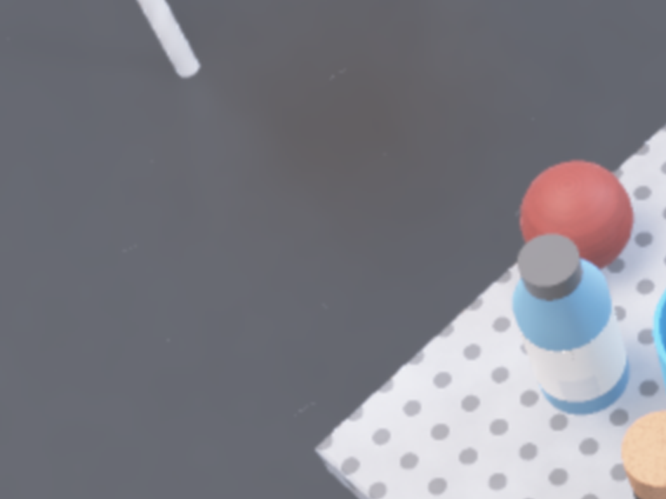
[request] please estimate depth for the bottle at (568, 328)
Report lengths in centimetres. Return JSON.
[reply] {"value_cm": 79.5}
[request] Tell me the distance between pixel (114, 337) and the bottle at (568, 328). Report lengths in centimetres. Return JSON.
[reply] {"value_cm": 120.0}
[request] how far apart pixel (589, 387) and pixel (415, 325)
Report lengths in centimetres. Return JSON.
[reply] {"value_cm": 99.5}
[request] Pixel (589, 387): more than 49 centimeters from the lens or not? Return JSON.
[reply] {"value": true}
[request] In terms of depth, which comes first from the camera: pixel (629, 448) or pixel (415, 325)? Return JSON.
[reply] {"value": "pixel (629, 448)"}
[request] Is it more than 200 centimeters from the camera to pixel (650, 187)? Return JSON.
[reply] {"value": false}
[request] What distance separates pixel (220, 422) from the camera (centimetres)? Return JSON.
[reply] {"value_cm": 183.1}
